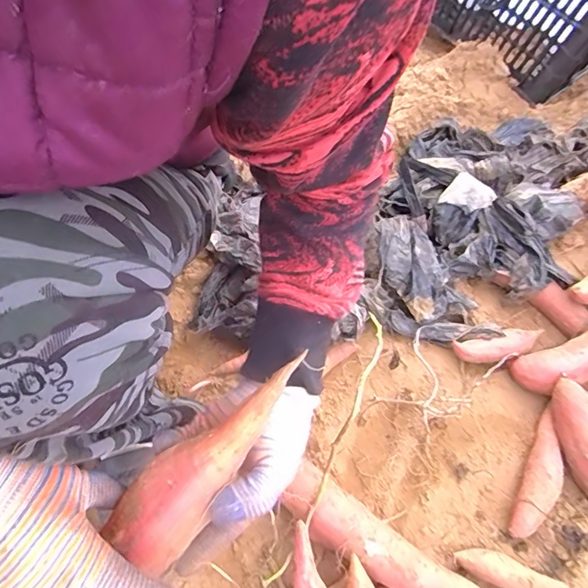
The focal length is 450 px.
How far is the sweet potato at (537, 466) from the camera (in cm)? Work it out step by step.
Opposite edges: (549, 408), (513, 537)
Actual span ≈ 16.1 cm
Span in pixels = √((549 − 513)² + (537 − 408)²) = 134 px
Distance = focal length × actual span / span in pixels = 450 × 16.1 / 134 = 54.1 cm
